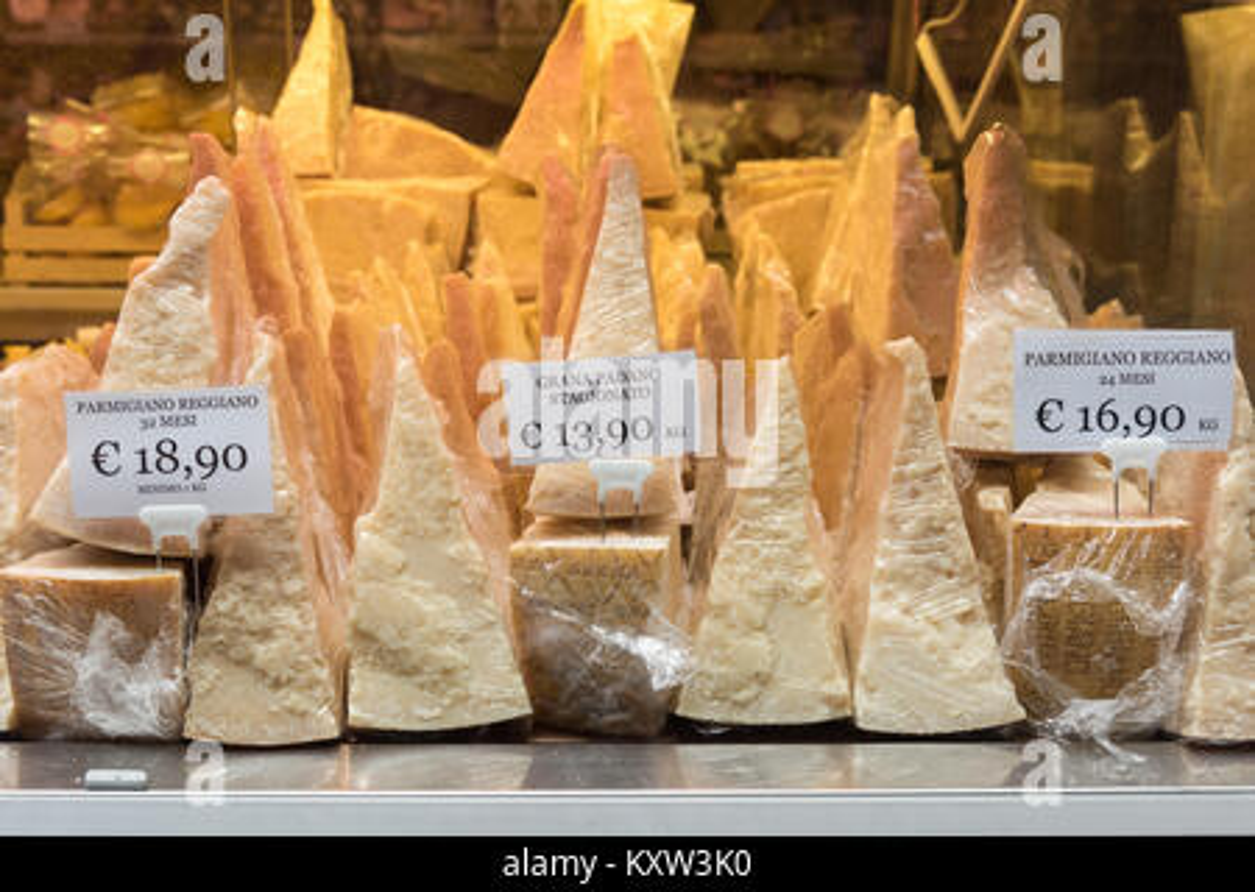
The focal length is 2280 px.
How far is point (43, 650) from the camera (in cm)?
114.2
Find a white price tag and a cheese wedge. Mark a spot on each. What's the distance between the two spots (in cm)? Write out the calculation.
White price tag: pixel (1122, 388), depth ≈ 116.2 cm
Cheese wedge: pixel (274, 600), depth ≈ 113.8 cm
Offset across the image ≈ 44.2 cm
Depth offset = 116.2 - 113.8 = 2.4 cm
Total distance = √(offset across the image² + depth offset²) = √(44.2² + 2.4²) = 44.3 cm
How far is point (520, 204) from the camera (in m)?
1.448
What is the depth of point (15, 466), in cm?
118.3
